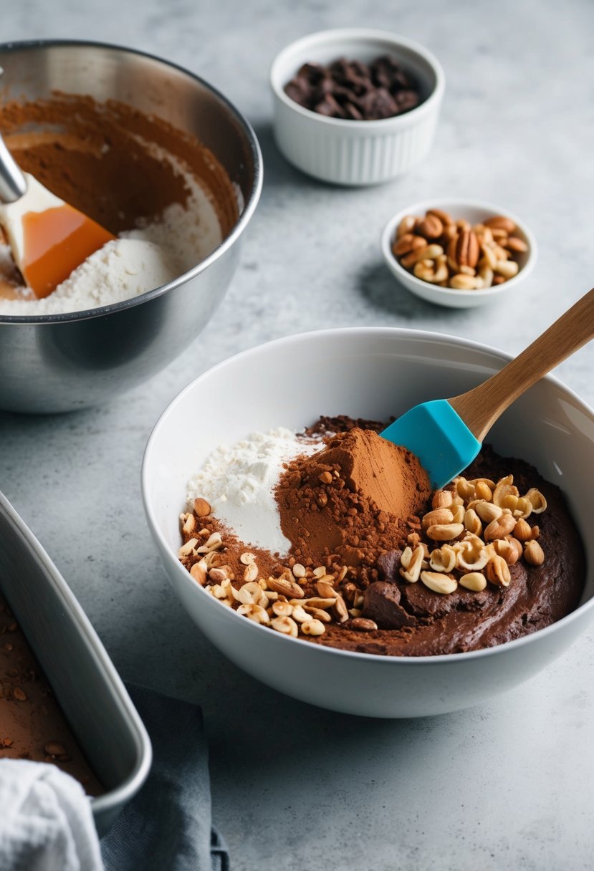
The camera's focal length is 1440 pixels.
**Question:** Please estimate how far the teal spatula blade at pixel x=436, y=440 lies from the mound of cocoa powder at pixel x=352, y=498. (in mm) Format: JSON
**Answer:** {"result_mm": 53}

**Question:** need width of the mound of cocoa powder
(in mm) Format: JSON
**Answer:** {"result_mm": 64}

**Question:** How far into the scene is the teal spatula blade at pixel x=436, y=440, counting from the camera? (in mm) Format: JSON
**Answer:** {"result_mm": 626}

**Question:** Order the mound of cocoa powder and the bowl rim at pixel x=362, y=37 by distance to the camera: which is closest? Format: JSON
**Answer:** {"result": "mound of cocoa powder"}

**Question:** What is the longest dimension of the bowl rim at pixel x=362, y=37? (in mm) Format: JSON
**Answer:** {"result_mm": 102}

